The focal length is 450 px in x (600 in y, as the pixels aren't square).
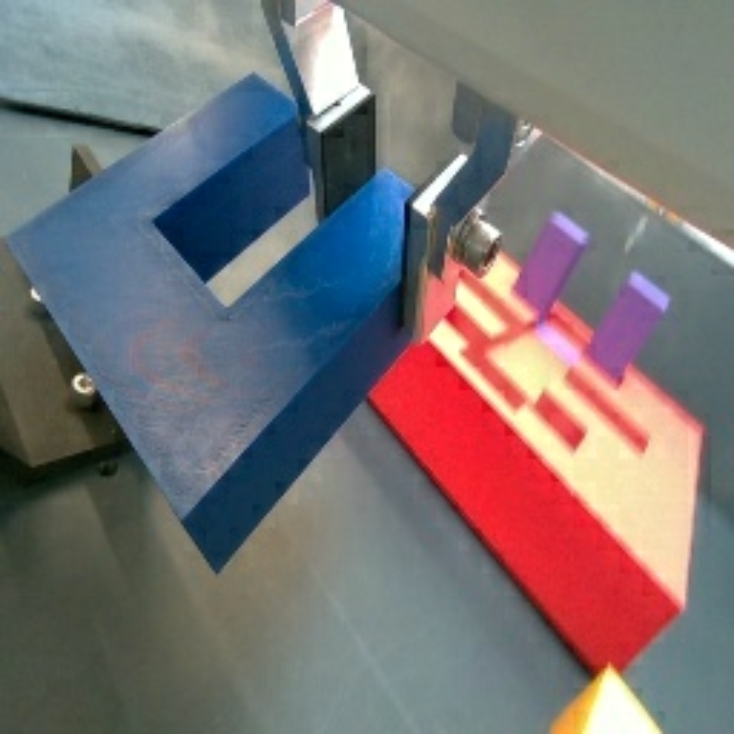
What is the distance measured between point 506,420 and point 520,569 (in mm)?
60

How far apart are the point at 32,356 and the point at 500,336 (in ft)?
0.87

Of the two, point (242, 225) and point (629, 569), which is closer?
point (242, 225)

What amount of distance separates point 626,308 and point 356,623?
0.28m

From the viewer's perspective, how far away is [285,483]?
0.12 m

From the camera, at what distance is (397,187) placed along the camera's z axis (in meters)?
0.14

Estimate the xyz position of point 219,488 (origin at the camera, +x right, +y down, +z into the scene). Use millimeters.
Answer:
(-31, 20, 99)

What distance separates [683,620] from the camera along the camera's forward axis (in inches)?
11.21

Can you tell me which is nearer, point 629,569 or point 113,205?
point 113,205

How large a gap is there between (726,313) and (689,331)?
0.03 metres

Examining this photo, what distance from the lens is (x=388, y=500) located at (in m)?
0.24

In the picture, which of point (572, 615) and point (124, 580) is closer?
point (124, 580)

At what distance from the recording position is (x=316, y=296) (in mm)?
121

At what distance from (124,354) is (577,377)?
1.011 ft

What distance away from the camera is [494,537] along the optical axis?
241mm

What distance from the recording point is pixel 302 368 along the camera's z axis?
110 millimetres

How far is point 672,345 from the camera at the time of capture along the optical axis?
1.416ft

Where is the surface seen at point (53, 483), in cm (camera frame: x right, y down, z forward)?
(-11.5, 3.3, 16.6)

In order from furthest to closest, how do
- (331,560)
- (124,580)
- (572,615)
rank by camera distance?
1. (572,615)
2. (331,560)
3. (124,580)

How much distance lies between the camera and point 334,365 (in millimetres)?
114

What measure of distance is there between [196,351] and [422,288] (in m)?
0.06

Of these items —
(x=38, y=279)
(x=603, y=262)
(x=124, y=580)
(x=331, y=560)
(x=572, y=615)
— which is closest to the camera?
(x=38, y=279)

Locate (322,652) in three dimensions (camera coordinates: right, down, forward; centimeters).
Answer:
(-1.4, 8.2, 17.0)
